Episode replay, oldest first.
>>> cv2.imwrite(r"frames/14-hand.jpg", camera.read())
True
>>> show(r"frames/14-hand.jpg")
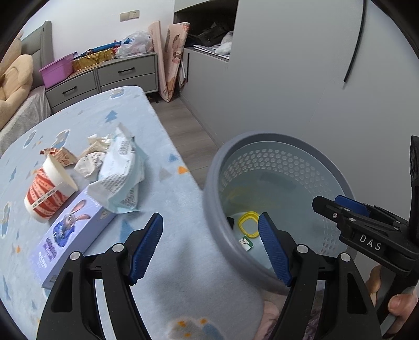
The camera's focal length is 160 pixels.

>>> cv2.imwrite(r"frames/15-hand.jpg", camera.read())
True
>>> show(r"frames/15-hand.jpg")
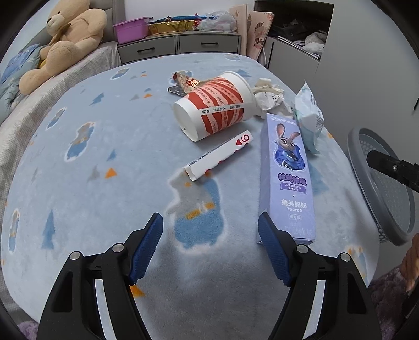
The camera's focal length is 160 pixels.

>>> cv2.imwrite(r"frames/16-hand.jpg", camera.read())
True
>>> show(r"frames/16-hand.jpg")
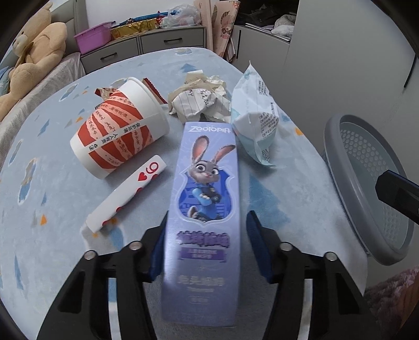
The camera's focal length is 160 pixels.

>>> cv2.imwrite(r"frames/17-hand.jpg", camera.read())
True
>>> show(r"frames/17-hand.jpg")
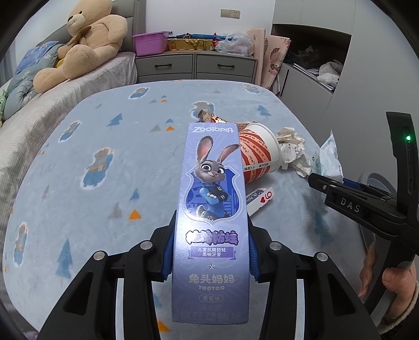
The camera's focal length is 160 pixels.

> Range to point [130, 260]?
6.3 cm
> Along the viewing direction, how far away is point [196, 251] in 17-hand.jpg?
8.2 cm
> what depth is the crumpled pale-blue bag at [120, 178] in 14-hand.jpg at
14.9 cm
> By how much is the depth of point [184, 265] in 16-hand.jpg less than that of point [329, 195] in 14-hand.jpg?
17.4 cm
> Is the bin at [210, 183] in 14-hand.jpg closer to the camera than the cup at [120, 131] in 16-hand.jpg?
no
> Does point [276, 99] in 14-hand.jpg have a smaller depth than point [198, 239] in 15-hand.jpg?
no
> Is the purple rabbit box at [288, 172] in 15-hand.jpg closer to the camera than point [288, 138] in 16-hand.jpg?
yes
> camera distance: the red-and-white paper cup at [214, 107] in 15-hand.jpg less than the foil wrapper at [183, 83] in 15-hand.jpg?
yes
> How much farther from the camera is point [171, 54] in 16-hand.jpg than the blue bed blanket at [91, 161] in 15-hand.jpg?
16.3 cm
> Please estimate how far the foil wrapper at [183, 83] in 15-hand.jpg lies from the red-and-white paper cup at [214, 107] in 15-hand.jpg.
12.5 cm
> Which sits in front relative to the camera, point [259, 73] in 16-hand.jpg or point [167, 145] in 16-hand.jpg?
point [167, 145] in 16-hand.jpg
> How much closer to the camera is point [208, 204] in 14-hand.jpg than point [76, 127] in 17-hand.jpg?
11.1 cm
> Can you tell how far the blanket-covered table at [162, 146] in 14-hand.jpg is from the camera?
25.4 cm
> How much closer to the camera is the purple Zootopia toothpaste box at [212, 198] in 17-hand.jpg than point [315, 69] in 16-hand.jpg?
30.8 cm
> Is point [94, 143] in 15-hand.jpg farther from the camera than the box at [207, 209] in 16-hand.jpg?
yes
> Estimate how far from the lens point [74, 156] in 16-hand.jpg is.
15.2 cm
